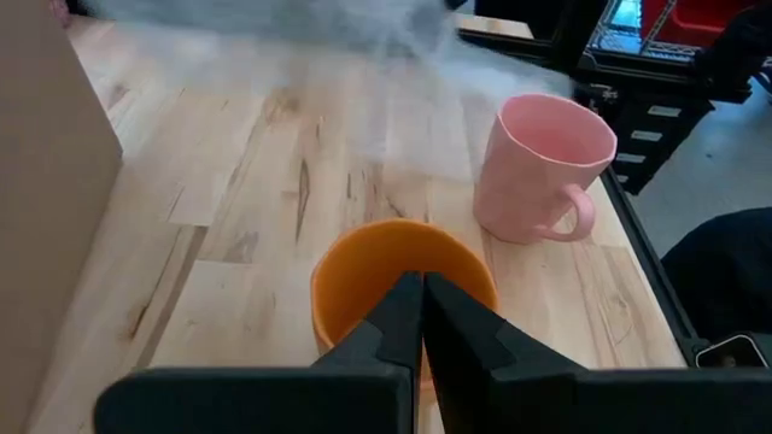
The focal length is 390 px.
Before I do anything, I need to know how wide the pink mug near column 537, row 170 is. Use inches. 3.2in
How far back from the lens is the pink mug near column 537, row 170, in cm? 28.0cm
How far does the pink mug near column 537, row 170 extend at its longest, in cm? 12.2cm
